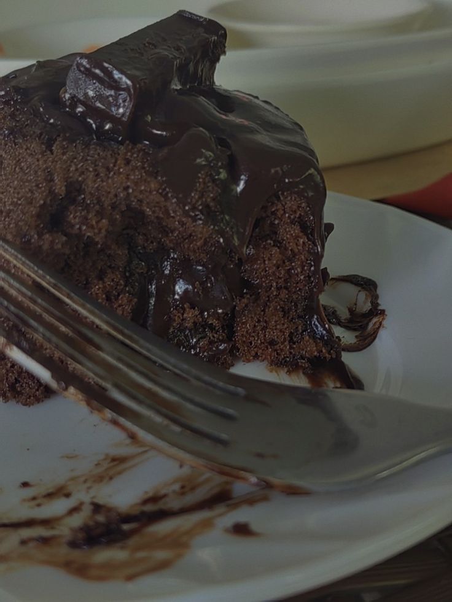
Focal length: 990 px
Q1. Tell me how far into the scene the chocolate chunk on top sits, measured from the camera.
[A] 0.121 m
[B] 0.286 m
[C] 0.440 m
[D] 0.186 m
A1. [D] 0.186 m

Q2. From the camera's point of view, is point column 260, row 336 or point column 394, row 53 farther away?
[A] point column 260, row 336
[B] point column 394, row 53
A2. [B] point column 394, row 53

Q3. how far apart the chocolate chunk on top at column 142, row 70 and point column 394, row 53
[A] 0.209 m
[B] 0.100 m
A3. [B] 0.100 m

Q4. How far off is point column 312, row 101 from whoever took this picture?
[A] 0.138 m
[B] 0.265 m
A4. [B] 0.265 m

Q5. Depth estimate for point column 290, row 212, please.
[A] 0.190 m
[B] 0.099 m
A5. [A] 0.190 m

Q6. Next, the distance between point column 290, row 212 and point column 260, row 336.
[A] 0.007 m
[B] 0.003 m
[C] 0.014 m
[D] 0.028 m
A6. [D] 0.028 m

